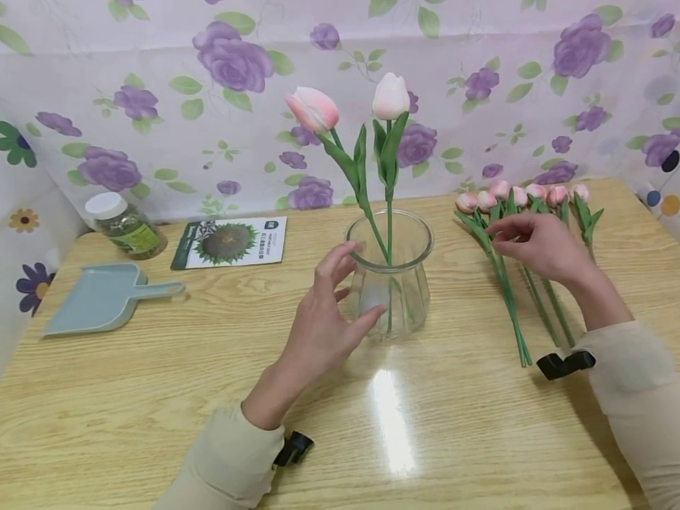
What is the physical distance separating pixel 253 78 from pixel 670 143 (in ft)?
2.179

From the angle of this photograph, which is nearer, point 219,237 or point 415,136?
point 415,136

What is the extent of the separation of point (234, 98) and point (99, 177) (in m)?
0.258

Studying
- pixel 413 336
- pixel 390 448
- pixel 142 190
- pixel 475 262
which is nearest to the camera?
pixel 390 448

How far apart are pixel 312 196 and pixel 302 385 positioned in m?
0.385

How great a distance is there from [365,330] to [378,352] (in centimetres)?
10.8

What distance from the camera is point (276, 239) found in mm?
598

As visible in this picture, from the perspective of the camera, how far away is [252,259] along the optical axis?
0.577 metres

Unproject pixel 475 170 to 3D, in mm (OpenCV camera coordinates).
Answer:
(243, -169, 600)

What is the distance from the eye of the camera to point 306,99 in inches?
11.76

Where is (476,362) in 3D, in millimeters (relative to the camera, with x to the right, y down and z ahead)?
(177, 156, 435)

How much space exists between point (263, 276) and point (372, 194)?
0.272m

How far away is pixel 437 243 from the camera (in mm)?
566

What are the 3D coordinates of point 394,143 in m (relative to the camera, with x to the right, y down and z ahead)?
(0.054, -0.121, 0.336)

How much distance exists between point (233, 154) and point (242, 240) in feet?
0.490

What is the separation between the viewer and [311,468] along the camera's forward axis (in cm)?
38.5

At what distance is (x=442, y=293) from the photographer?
50.7cm

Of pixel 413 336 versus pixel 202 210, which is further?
pixel 202 210

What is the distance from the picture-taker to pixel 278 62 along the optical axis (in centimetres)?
44.8

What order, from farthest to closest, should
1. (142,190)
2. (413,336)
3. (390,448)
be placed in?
1. (142,190)
2. (413,336)
3. (390,448)

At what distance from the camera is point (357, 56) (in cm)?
44.6

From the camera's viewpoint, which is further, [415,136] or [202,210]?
[202,210]

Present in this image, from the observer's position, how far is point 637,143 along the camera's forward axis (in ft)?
1.850
